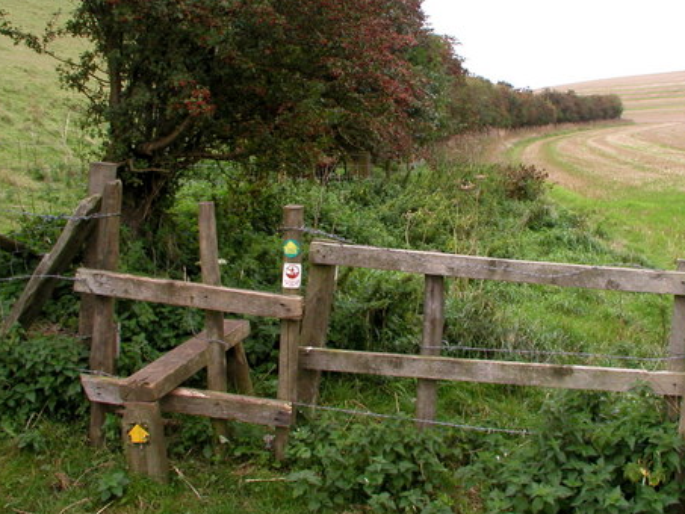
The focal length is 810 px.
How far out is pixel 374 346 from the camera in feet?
22.5

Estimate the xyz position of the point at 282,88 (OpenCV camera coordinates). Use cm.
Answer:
(-58, -162, 785)

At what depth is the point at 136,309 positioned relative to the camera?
6.37 m

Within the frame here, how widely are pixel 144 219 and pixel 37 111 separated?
574 inches

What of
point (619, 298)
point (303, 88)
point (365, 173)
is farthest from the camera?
point (365, 173)

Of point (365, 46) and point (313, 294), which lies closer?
point (313, 294)

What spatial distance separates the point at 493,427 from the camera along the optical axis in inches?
229

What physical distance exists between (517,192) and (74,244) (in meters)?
12.4

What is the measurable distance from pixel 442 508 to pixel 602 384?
4.09 ft

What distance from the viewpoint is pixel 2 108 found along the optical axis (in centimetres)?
2077

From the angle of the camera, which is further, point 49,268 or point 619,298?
point 619,298

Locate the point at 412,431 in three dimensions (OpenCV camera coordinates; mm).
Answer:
(442, 1108, 5133)

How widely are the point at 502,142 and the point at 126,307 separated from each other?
111 ft

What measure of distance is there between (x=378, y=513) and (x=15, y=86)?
75.2 feet

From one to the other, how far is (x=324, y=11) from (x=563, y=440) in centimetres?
469

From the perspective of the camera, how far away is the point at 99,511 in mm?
4863

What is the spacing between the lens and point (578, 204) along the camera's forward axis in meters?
21.5

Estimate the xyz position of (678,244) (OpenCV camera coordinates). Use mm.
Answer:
(6598, -253, 15585)

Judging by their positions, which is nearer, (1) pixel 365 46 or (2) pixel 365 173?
(1) pixel 365 46

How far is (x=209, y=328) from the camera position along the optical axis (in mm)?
5398

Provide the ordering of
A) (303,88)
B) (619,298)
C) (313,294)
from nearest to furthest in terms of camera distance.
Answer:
(313,294)
(303,88)
(619,298)

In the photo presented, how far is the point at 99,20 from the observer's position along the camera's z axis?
7891 millimetres

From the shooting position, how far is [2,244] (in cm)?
696
